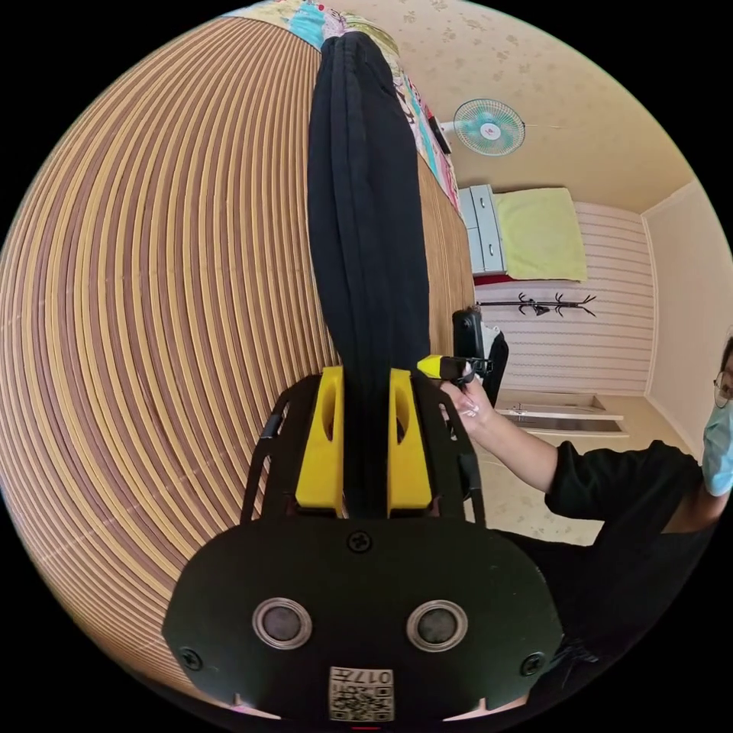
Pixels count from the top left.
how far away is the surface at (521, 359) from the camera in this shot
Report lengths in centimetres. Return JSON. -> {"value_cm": 258.1}
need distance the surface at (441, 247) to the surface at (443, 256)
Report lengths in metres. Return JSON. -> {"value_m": 0.033}
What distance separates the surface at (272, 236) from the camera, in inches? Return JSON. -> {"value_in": 6.1}
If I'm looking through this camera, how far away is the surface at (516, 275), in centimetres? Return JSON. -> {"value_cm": 196.7}
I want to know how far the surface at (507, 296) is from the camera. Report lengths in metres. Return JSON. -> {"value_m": 2.270}
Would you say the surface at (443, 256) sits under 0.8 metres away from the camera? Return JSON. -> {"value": true}
